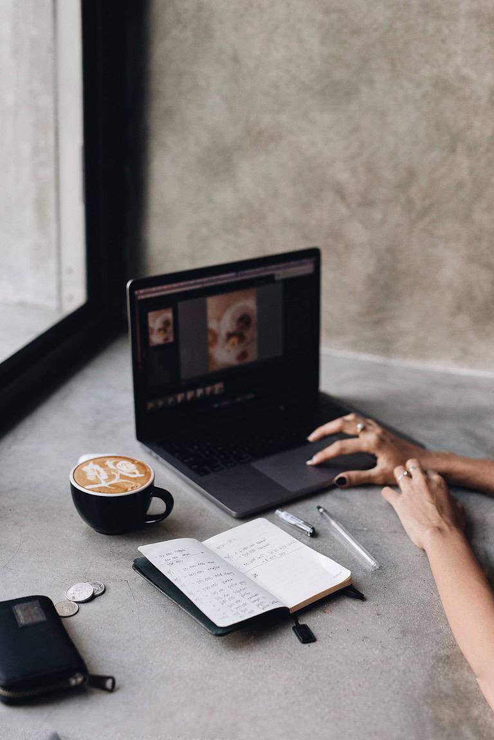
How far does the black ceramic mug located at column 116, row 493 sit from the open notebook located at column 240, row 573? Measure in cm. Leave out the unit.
14.3
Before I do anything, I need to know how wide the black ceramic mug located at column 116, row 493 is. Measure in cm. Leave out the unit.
10.3
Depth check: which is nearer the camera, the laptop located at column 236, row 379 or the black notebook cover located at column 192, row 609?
black notebook cover
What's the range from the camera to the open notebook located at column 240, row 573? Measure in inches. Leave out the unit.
42.9
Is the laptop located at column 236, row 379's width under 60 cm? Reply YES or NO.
YES
